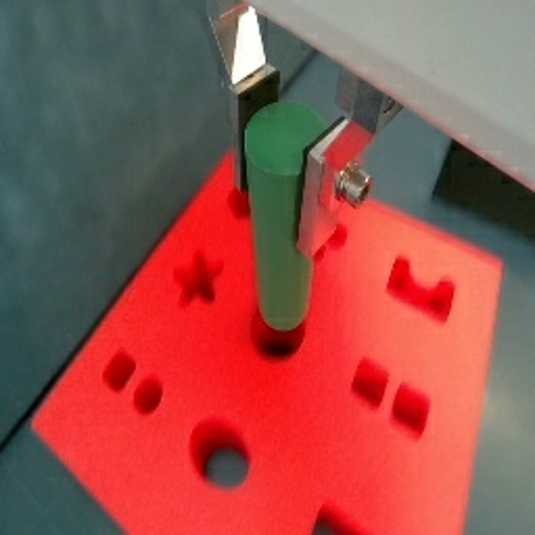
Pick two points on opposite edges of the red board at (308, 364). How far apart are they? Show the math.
Physical size ≈ 24.7 cm
Edges: (97, 332), (483, 392)
Size in the image = √((483 - 97)² + (392 - 332)²) = 391 px
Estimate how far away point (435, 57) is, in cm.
6.1
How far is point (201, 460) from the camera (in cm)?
20.9
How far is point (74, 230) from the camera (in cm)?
27.1
